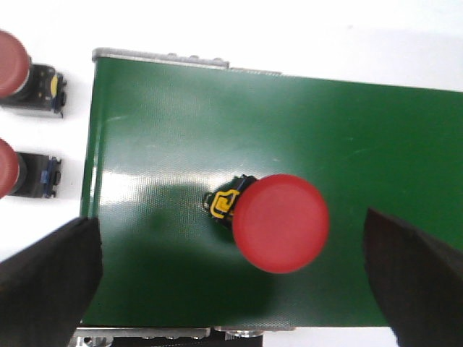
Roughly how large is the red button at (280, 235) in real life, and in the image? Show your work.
Actual size: about 4.0 cm
Endpoints: (280, 174), (280, 272)
Apparent size = 272 - 174 = 98 px
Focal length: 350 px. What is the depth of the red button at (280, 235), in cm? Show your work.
Depth = focal length * actual size / apparent size = 350 * 4.0 / 98 = 14.3 cm
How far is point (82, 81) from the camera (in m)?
0.27
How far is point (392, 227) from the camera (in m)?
0.09
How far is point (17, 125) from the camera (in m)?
0.26
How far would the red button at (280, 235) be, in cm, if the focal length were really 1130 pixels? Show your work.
Depth = focal length * actual size / apparent size = 1130 * 4.0 / 98 = 46.1 cm
